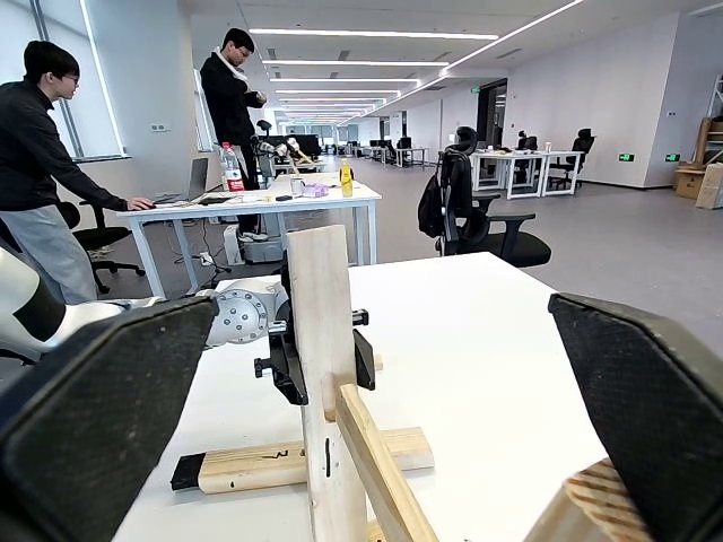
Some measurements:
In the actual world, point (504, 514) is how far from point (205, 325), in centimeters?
30.0cm
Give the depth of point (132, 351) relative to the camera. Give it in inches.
2.5in
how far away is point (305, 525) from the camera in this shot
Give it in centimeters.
28.5cm
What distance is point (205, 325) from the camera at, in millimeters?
89mm
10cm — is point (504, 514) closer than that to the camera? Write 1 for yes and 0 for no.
0
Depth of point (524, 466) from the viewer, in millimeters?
319mm
